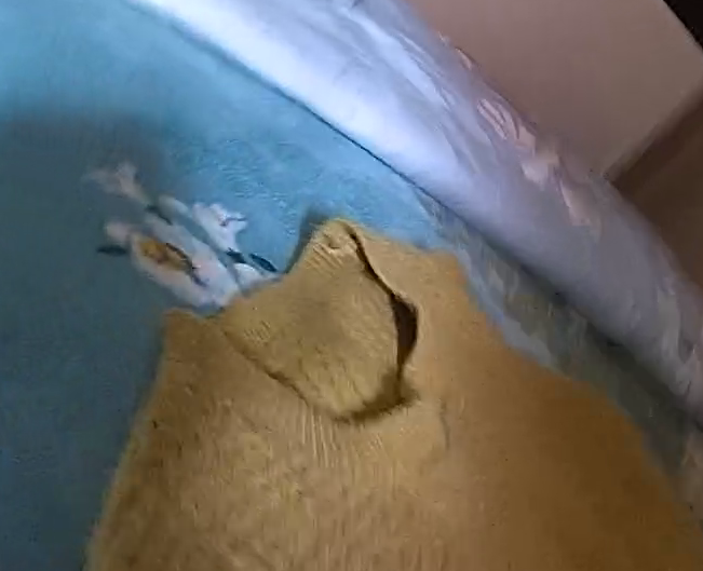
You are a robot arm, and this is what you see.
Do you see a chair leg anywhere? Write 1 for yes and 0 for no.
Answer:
0
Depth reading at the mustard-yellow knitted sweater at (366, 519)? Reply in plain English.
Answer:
22.2cm, roughly.
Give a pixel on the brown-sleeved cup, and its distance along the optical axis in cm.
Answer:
I don't see the brown-sleeved cup anywhere in the frame.
